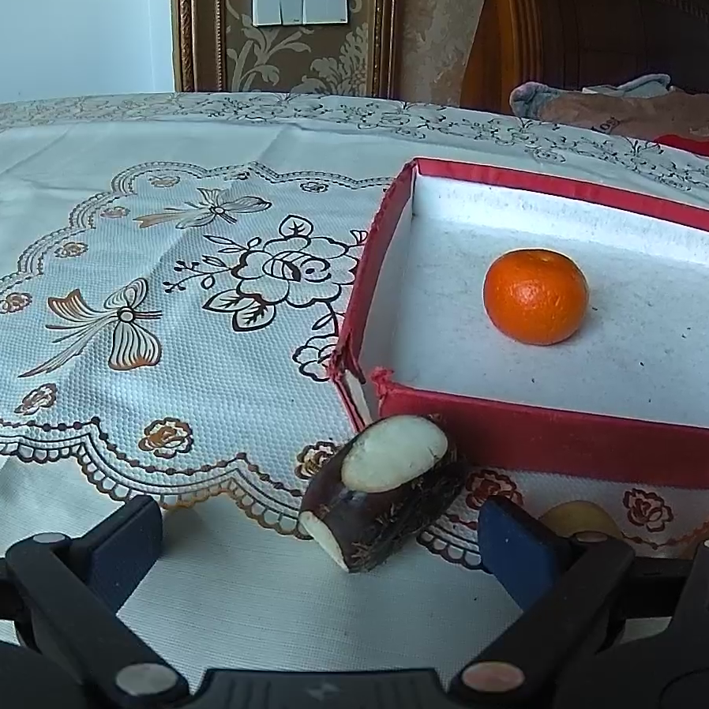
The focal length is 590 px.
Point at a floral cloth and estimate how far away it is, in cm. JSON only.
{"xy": [35, 313], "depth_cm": 24.7}
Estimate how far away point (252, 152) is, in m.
0.420
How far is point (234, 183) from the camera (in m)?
0.362
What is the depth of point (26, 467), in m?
0.175
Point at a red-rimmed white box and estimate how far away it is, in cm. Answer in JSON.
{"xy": [684, 381], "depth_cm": 21.6}
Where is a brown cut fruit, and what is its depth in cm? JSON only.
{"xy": [395, 478], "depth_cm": 13.0}
